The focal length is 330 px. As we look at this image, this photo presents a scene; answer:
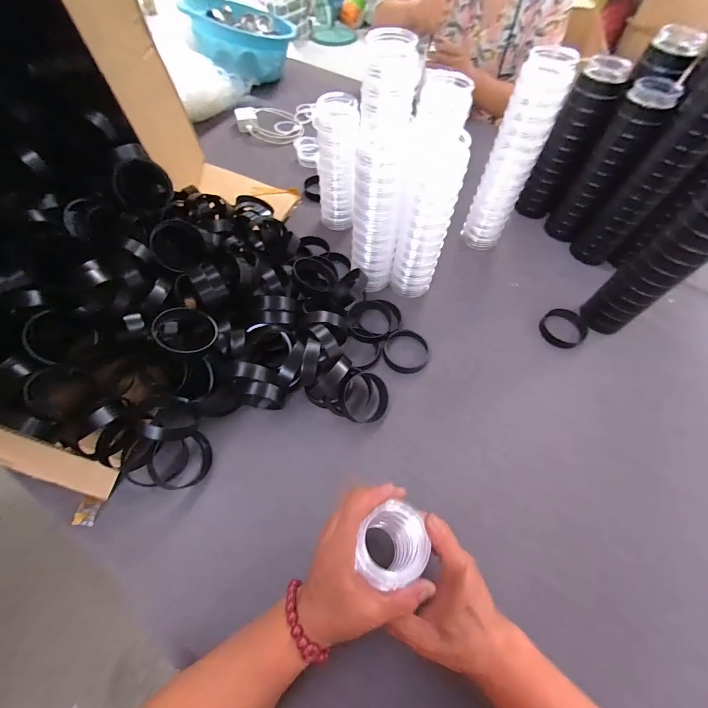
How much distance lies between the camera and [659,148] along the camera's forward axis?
473mm

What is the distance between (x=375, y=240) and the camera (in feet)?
1.655

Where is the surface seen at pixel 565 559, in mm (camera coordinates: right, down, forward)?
(248, 241, 389)

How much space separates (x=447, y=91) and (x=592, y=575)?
2.006ft

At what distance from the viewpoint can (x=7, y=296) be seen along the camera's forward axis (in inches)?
14.55

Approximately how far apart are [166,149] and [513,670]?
75.5 centimetres

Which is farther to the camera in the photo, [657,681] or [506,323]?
[506,323]

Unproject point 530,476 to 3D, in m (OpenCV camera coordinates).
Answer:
(0.228, 0.159, 0.430)

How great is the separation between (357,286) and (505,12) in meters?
0.900

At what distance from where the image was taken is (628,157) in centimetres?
51.3

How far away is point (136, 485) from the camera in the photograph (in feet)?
1.296

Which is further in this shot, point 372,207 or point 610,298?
point 610,298

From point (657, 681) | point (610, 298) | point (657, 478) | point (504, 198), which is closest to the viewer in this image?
point (657, 681)

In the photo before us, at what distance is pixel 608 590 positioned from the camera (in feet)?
1.224

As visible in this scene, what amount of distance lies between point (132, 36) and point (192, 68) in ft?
1.257

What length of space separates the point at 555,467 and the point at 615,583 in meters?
0.130

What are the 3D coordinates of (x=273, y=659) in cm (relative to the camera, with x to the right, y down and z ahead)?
(-7.0, 26.7, 29.0)

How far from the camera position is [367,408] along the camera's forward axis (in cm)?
46.3

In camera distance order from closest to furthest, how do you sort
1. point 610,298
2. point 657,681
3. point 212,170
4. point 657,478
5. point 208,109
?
point 657,681 < point 657,478 < point 610,298 < point 212,170 < point 208,109

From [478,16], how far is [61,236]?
1.086 m

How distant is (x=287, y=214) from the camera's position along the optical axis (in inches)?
25.83

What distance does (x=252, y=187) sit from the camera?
0.664 metres
